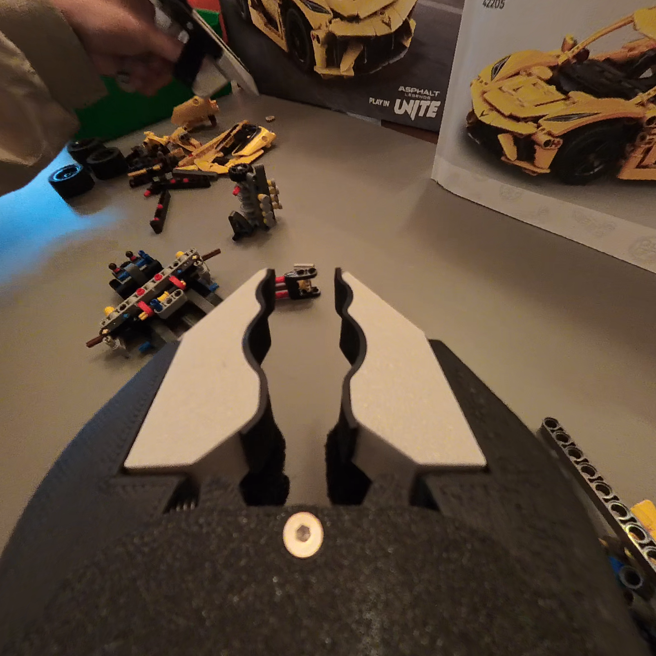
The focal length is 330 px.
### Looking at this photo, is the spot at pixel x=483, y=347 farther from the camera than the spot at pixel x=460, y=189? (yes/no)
No.

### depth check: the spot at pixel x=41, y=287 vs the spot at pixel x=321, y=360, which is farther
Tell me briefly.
The spot at pixel x=41, y=287, it's more distant.

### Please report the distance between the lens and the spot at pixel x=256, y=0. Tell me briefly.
Somewhere near 15.9 inches.

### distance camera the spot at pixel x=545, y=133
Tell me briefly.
9.0 inches, roughly.

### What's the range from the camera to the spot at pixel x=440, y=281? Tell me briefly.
Maybe 9.7 inches.

